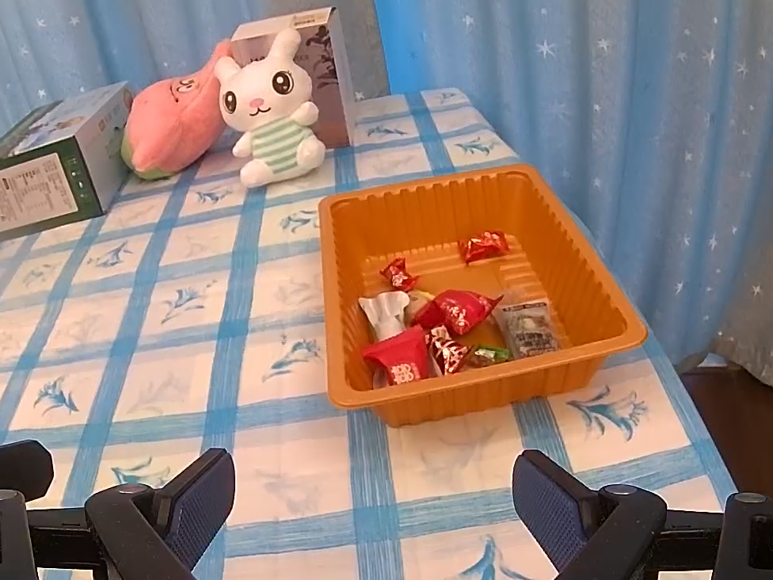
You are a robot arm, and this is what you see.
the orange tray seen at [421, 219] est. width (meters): 0.216
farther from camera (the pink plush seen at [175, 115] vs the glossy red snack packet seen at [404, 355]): pink plush
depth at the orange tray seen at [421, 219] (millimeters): 580
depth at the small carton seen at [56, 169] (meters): 0.721
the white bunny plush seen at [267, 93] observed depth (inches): 26.9
